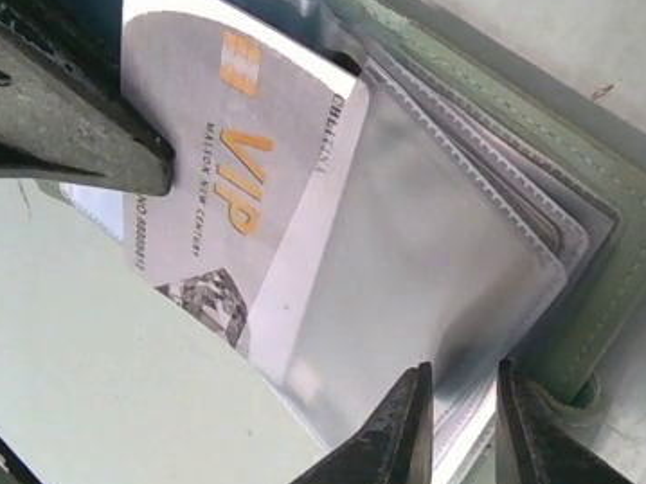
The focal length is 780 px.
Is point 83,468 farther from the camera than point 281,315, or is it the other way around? point 83,468
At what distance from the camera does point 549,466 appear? about 9 centimetres
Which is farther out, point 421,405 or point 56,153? point 56,153
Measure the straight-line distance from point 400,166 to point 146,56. about 6 centimetres
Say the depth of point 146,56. about 17 centimetres
